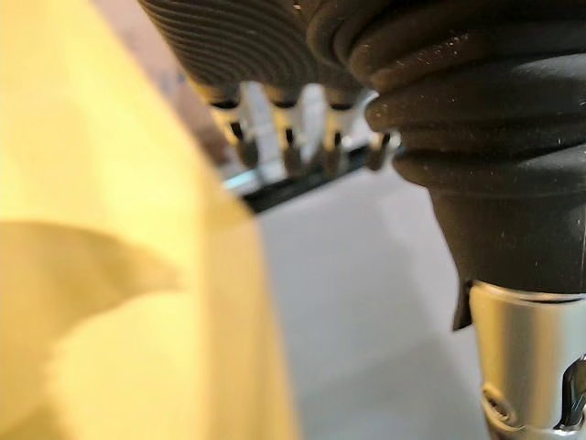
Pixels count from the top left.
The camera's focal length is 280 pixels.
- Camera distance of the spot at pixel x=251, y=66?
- 91 millimeters
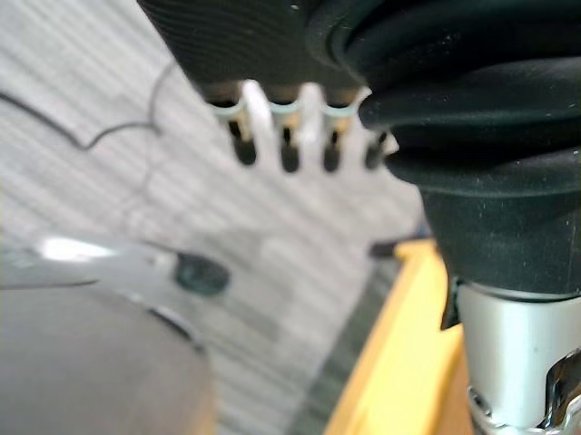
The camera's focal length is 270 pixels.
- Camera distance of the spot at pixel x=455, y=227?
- 65 millimeters
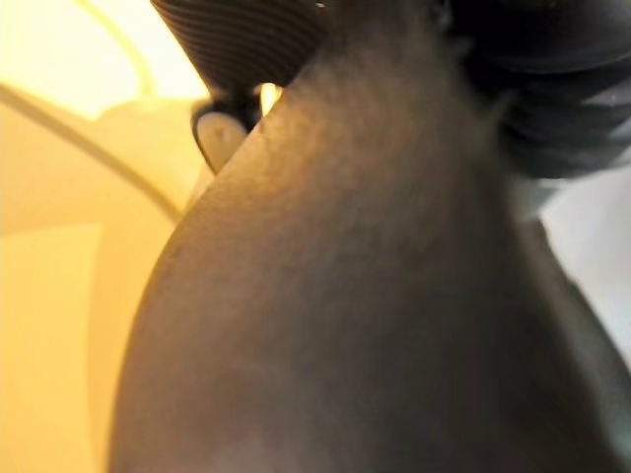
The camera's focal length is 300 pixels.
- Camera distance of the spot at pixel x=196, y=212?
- 68 millimeters
